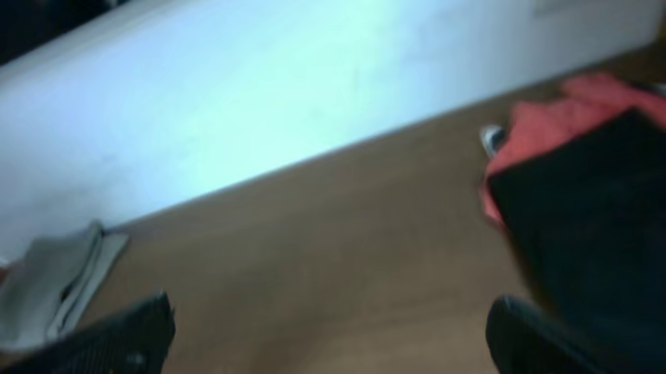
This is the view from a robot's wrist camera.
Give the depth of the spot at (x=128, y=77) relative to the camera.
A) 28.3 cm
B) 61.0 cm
B) 61.0 cm

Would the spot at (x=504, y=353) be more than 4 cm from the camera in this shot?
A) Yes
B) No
A) Yes

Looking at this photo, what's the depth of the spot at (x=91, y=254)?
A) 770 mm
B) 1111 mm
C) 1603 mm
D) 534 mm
A) 770 mm

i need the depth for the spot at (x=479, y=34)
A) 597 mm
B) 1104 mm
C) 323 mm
A) 597 mm

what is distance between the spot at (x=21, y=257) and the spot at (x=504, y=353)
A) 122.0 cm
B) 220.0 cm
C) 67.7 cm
A) 122.0 cm

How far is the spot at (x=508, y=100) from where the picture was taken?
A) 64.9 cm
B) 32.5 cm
A) 64.9 cm

